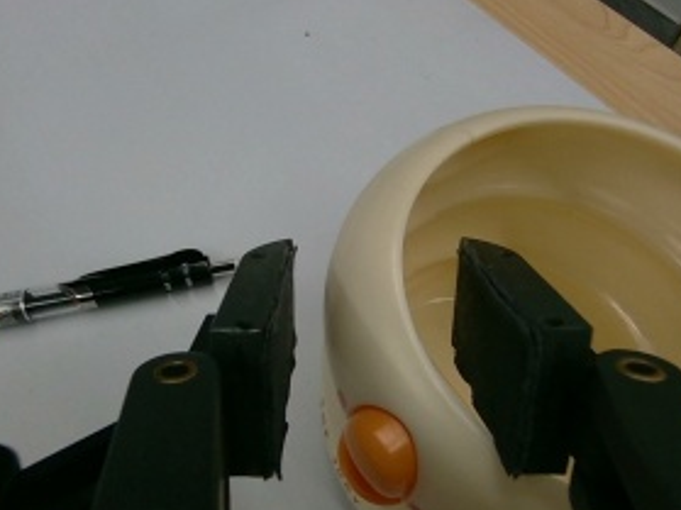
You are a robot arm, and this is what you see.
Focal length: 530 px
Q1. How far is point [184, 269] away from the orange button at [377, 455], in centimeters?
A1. ~12.4 centimeters

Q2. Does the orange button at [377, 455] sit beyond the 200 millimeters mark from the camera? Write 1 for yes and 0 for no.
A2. 0

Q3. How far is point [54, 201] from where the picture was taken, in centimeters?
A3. ~21.9 centimeters

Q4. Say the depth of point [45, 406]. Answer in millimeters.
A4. ~177 millimeters

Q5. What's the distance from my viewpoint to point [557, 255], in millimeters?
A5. ~167 millimeters

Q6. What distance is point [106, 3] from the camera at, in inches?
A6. ~11.3 inches

